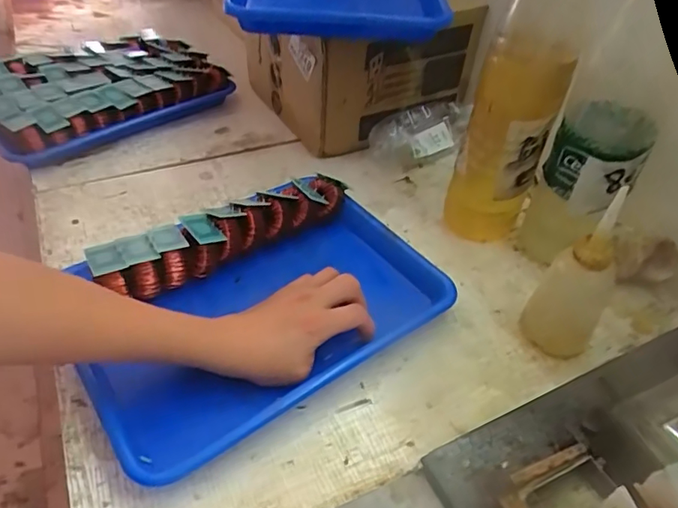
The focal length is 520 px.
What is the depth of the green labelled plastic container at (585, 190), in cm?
54.2
